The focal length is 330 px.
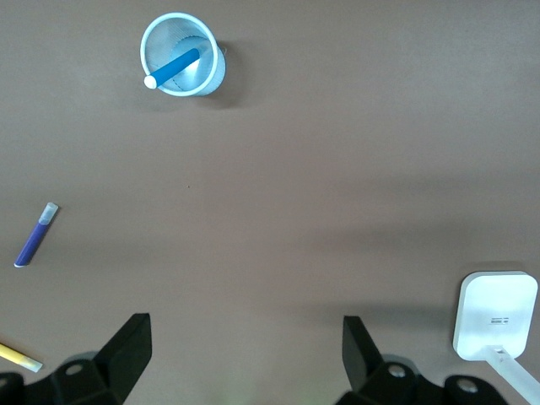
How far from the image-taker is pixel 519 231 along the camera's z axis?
1.741ft

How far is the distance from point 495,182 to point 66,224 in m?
0.70

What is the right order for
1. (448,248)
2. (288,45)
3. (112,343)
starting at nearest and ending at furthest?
(112,343) < (288,45) < (448,248)

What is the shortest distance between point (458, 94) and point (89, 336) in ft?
2.44

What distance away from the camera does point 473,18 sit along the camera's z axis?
0.45m

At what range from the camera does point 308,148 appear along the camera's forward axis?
49.9 centimetres

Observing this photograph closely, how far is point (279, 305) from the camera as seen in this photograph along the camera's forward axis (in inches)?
22.56

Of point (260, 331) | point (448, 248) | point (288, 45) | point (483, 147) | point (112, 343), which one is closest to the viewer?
point (112, 343)

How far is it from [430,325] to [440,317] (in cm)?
2.2

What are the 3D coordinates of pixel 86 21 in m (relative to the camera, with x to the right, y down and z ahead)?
(-0.262, -0.257, 0.455)

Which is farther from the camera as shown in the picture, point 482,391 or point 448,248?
point 448,248

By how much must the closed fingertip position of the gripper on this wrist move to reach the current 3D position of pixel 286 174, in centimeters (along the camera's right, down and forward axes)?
(3.3, -10.6, 34.6)

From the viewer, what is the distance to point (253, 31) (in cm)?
45.7

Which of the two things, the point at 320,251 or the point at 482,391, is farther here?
the point at 320,251

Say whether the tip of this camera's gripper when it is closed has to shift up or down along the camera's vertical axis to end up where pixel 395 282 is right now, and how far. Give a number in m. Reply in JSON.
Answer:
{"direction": "down", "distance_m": 0.075}

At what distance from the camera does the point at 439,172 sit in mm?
506

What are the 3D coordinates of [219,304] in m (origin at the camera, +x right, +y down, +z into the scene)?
(-0.092, 0.177, 0.573)

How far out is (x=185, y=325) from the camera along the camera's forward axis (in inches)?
23.07

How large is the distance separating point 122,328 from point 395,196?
46.6cm

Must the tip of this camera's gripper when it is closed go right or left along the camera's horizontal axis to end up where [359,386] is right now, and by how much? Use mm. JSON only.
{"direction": "right", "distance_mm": 42}

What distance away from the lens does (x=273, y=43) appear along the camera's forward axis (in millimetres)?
460

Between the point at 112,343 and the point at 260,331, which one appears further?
the point at 260,331

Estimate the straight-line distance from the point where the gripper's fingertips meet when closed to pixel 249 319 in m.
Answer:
0.44

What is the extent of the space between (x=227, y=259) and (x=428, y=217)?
336 mm

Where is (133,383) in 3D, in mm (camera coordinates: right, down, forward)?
(-55, 72, 129)

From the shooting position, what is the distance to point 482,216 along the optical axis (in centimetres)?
52.5

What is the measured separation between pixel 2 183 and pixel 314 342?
1.932ft
